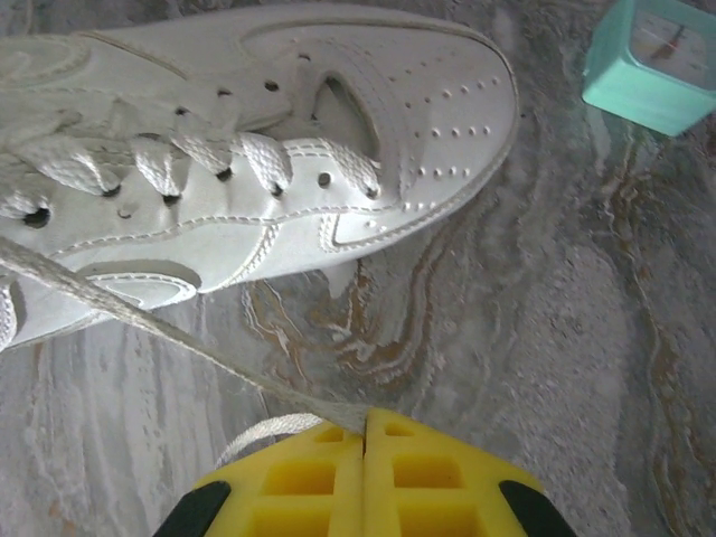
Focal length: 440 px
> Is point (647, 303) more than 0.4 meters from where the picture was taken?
No
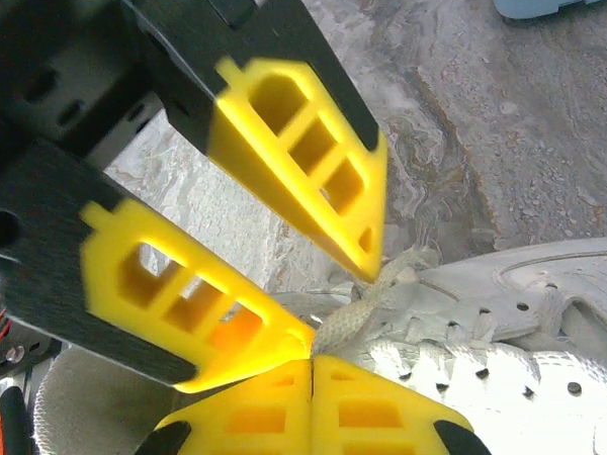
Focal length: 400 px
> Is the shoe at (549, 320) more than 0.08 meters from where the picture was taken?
Yes
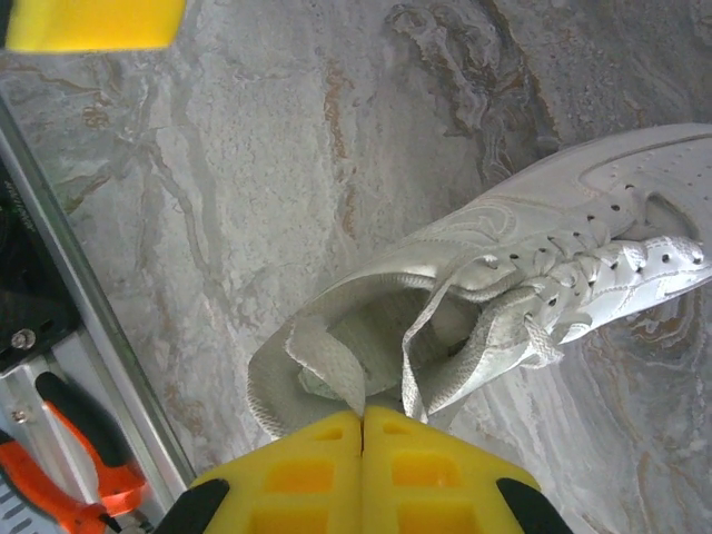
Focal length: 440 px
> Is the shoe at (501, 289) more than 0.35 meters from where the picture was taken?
No
